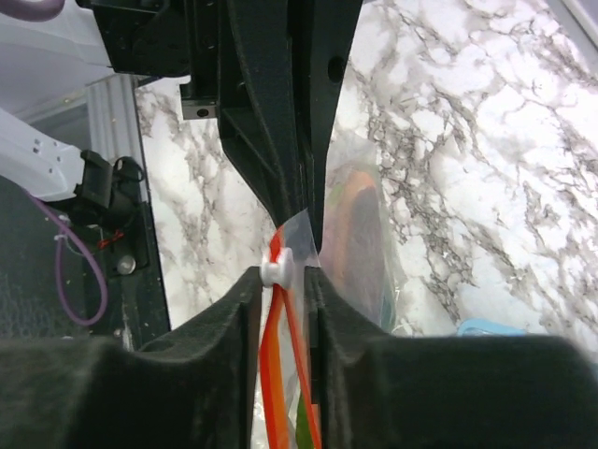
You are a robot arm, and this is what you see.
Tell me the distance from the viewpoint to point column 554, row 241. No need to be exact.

From where the picture was taken, point column 554, row 241 is about 47 centimetres away.

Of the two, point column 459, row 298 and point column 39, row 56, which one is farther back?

Of point column 459, row 298 and point column 39, row 56, the more distant from the viewpoint is point column 39, row 56.

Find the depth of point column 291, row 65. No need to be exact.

From the lens, point column 291, row 65 is about 14 centimetres away.

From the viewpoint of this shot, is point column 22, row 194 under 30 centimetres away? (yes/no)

No

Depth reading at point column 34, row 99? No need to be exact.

From the lens, point column 34, row 99 is about 69 centimetres away.

